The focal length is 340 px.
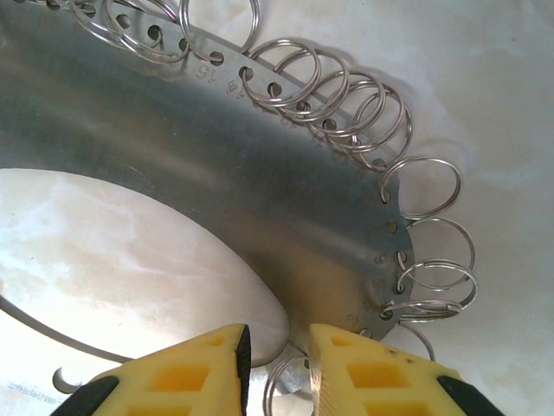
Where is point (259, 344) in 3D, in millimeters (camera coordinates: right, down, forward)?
(-6, 42, 107)

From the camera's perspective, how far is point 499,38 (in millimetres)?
106

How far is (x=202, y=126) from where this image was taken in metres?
0.10

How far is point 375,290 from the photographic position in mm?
107

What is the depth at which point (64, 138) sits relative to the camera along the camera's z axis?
9.9cm

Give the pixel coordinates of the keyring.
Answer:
[279,101]

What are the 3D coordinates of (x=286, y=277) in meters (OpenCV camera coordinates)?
(0.003, 0.021, 0.106)

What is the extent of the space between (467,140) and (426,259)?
40 mm

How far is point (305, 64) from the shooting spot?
103mm

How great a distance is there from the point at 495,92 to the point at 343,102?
0.162 feet

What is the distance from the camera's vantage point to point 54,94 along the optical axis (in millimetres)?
98

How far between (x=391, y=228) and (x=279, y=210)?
0.04 m

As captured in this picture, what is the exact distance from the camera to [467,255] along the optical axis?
0.11 meters

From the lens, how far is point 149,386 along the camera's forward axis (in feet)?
0.20

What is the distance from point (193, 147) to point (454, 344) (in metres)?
0.10
